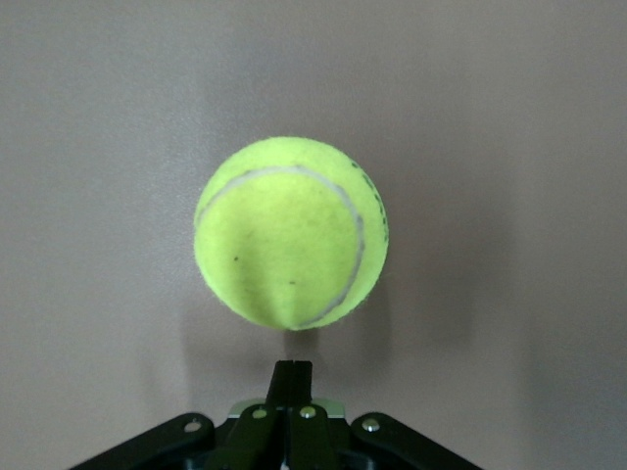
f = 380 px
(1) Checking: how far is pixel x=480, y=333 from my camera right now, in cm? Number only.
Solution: 17.2
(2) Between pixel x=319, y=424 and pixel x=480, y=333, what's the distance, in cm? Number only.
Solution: 9.6
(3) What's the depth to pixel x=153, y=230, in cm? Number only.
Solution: 16.1
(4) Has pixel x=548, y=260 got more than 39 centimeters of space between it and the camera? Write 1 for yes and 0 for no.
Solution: 0
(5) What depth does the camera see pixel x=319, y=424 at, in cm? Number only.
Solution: 11.1
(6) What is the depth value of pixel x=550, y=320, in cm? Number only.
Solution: 17.3
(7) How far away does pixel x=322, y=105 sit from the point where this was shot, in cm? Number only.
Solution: 16.0
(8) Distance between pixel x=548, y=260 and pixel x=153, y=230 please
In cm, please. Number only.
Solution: 17.5
